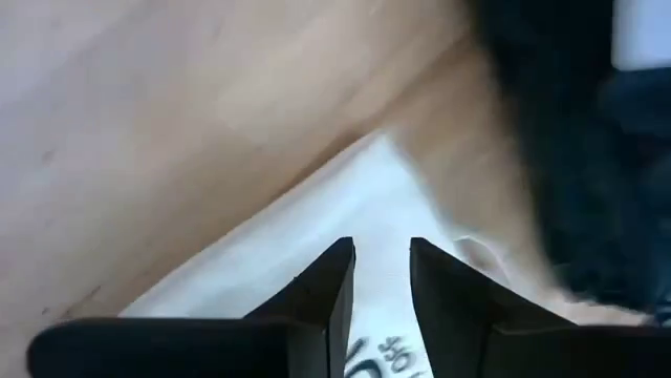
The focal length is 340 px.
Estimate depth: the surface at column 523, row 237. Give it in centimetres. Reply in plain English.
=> From the viewpoint of this photo, the surface at column 523, row 237 is 20 centimetres away.
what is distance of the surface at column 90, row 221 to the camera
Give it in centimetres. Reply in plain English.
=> Looking through the camera, the surface at column 90, row 221 is about 11 centimetres away.
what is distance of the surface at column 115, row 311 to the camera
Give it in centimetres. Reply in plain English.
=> The range from the camera to the surface at column 115, row 311 is 12 centimetres.
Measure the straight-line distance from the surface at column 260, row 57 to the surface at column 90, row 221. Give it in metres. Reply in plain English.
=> Between the surface at column 260, row 57 and the surface at column 90, row 221, the distance is 0.08 metres.
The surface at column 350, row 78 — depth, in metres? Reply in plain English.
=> The surface at column 350, row 78 has a depth from the camera of 0.14 metres.
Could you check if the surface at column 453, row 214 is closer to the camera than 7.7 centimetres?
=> No
